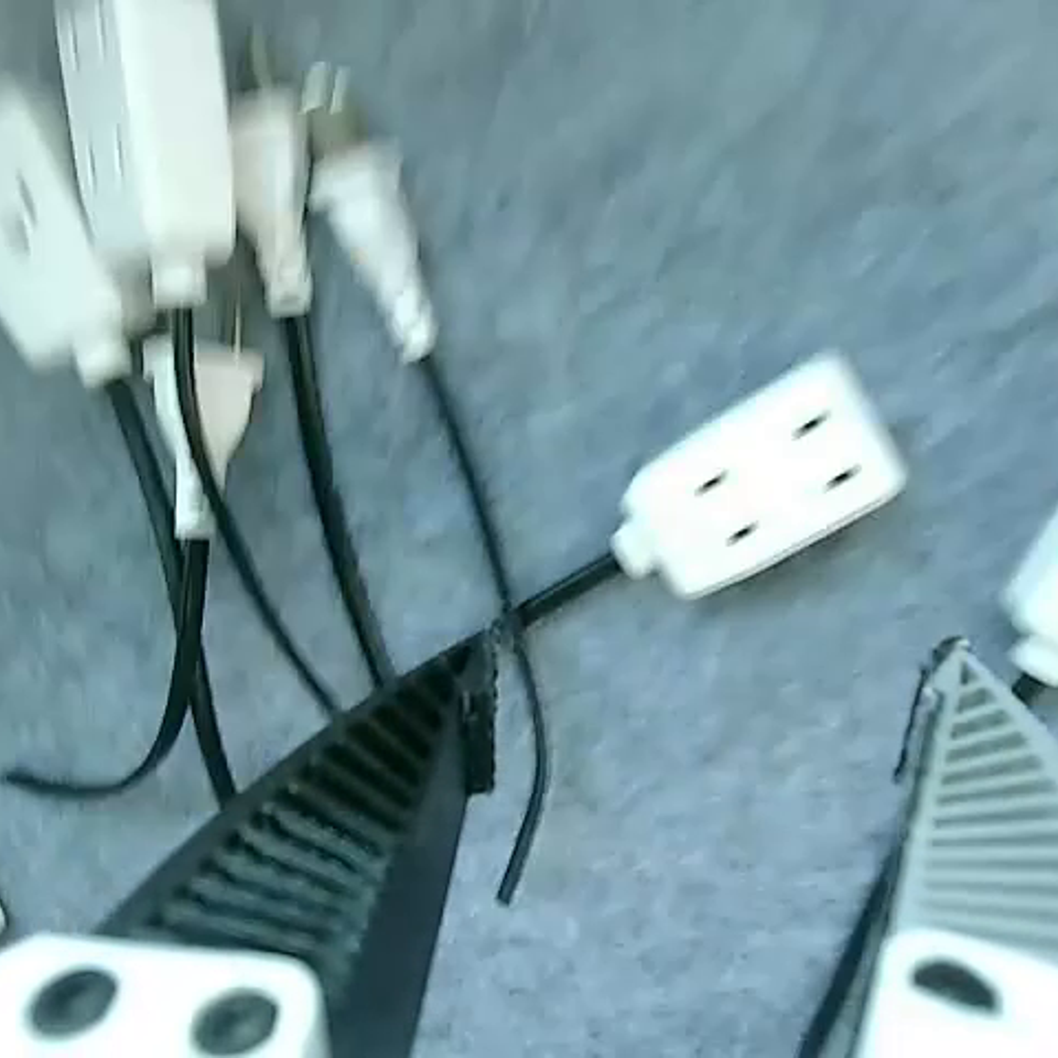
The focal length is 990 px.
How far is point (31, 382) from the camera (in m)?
0.245
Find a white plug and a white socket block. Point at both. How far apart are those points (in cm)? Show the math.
White plug: at (796, 461), depth ~ 20.7 cm
White socket block: at (139, 60), depth ~ 18.2 cm
Difference in the image plane ~ 14.5 cm
Depth difference = 20.7 - 18.2 = 2.5 cm
Straight-line distance = sqrt(difference in the image plane**2 + depth difference**2) = sqrt(14.5**2 + 2.5**2) = 14.7 cm
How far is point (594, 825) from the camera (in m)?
0.240
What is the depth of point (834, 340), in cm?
20.9
